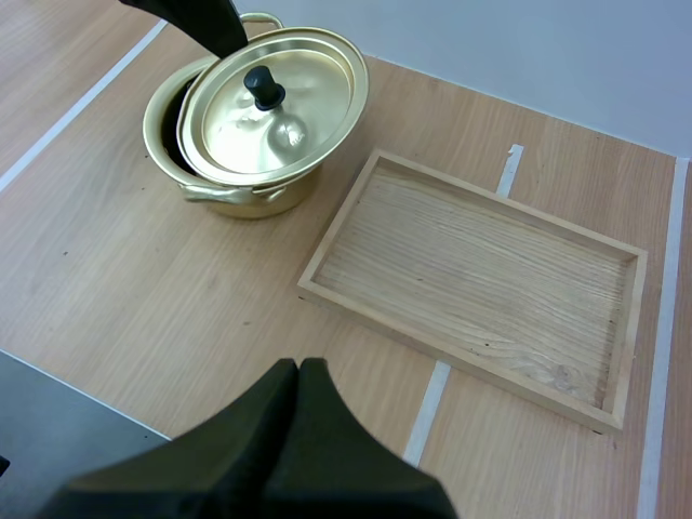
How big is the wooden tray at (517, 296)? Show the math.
Real span ≈ 25.9 cm
Edge pixels: (337, 214), (632, 346)
Apparent span = sqrt((632 - 337)^2 + (346 - 214)^2) = 323 px
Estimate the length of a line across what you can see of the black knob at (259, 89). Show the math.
Real span ≈ 2.1 cm
Edge pixels: (252, 94), (274, 81)
Apparent span = sqrt((274 - 252)^2 + (94 - 81)^2) = 26 px
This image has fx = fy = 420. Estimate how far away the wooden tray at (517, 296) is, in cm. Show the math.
Depth = focal length * real span / apparent span = 420 * 25.9 / 323 = 33.7 cm
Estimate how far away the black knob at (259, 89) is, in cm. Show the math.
Depth = focal length * real span / apparent span = 420 * 2.1 / 26 = 33.9 cm
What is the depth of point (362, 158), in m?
0.43
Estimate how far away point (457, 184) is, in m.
0.39
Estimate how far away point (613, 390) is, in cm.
31.1
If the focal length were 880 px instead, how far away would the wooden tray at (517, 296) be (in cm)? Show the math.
Depth = focal length * real span / apparent span = 880 * 25.9 / 323 = 70.6 cm
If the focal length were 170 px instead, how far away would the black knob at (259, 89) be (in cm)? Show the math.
Depth = focal length * real span / apparent span = 170 * 2.1 / 26 = 13.7 cm
